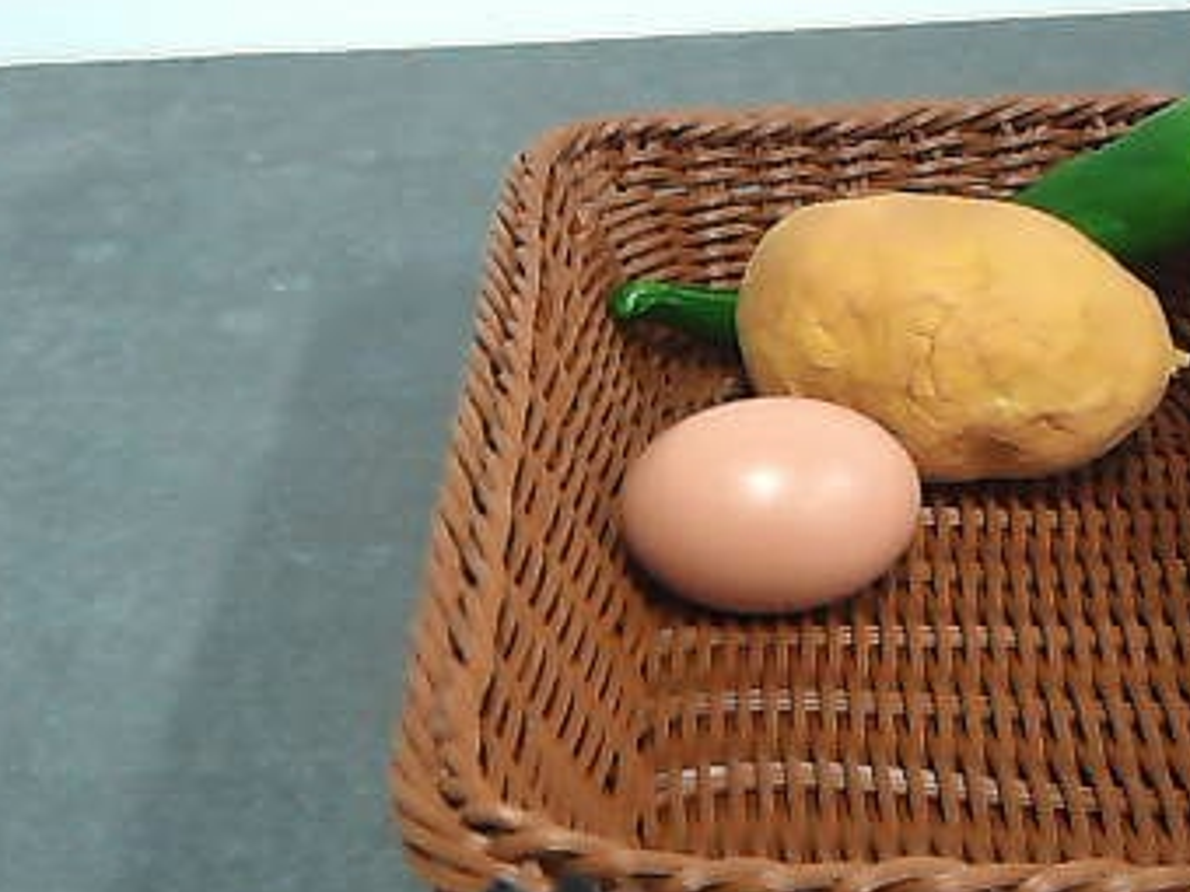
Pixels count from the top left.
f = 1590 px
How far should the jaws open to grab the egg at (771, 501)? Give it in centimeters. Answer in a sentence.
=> For the egg at (771, 501), the width is 5.9 cm.
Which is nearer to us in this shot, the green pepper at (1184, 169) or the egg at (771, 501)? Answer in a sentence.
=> Of the green pepper at (1184, 169) and the egg at (771, 501), the one in front from the camera's view is the egg.
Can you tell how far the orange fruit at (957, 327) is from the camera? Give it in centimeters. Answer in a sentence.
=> The distance between the lens and the orange fruit at (957, 327) is 32.6 cm.
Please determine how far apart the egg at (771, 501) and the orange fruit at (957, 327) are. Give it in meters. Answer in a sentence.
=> The actual distance between the egg at (771, 501) and the orange fruit at (957, 327) is close to 0.059 m.
